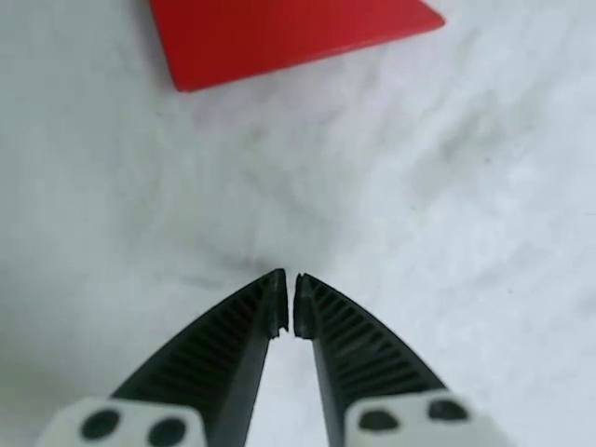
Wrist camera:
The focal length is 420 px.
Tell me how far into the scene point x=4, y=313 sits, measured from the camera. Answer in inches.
Estimated at 4.9in.

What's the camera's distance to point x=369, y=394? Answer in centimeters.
Close to 8.0cm.

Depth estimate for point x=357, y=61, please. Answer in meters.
About 0.110m from the camera.

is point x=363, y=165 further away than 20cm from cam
no

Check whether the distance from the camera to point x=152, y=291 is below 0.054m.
no

